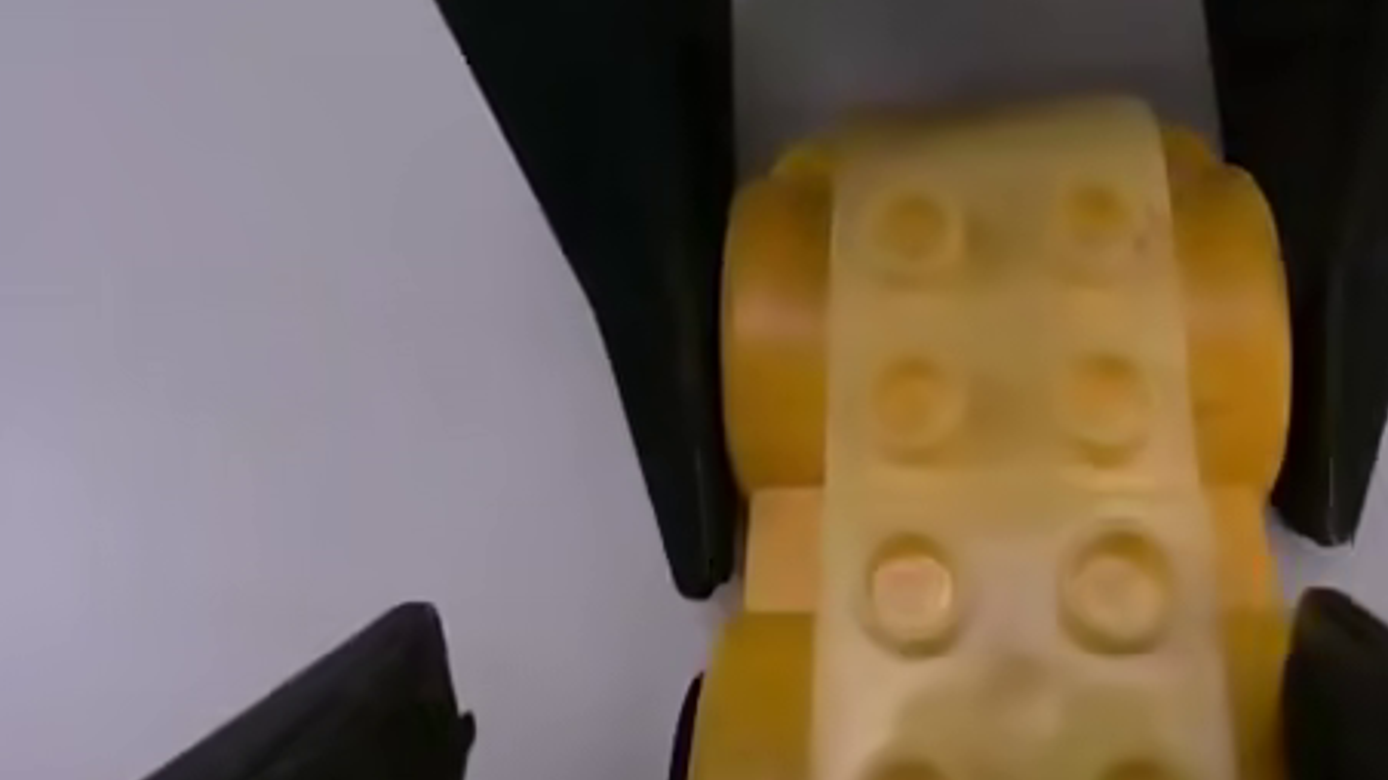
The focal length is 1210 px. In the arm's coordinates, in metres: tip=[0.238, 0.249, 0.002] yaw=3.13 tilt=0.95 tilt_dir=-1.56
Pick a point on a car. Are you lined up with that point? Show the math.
Car: at (1027, 486)
Where the gripper would land, going straight down: (872, 667)
Gap right in the image ≈ 0.013 m
Gap up in the image ≈ 0.013 m
Image right, in the arm's axes = (cos(yaw), sin(yaw)) = (cos(3.13), sin(3.13)) = (-1.000, 0.012)
Image up, in the arm's axes = (-sin(yaw), cos(yaw)) = (-0.012, -1.000)
Move = gap right * image right + gap up * image up = 0.013 * (-1.000, 0.012) + 0.013 * (-0.012, -1.000) = (-0.013, -0.013) m
Goal = tip + move = (0.238, 0.249) + (-0.013, -0.013) = (0.225, 0.236) m
Length of the move = sqrt((-0.013)^2 + (-0.013)^2) = 0.018 m
Lined up (within 0.02 m)? 0.018 < 0.02, so yes
